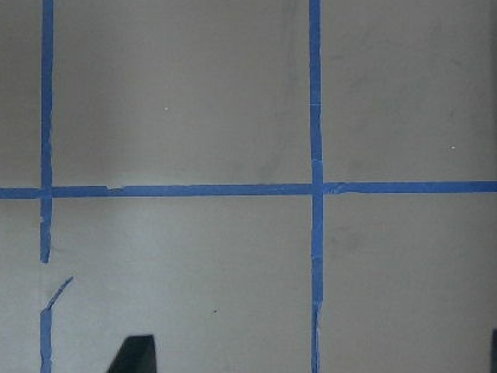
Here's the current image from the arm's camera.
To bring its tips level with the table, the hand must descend three hundred forty-four millimetres.
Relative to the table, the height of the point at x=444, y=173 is zero millimetres.
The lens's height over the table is five hundred five millimetres.
